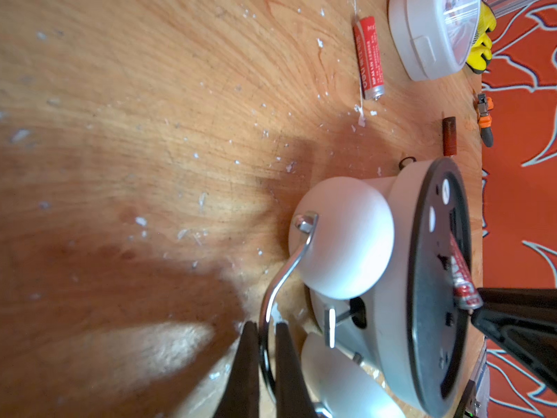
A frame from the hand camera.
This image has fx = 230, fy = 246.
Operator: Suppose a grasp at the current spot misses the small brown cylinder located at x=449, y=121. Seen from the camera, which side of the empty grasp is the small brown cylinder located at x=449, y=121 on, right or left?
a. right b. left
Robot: a
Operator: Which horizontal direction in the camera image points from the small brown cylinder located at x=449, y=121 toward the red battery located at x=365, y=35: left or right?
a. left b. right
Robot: a
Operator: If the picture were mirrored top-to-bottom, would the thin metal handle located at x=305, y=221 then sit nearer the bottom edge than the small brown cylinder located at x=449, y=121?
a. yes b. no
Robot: b
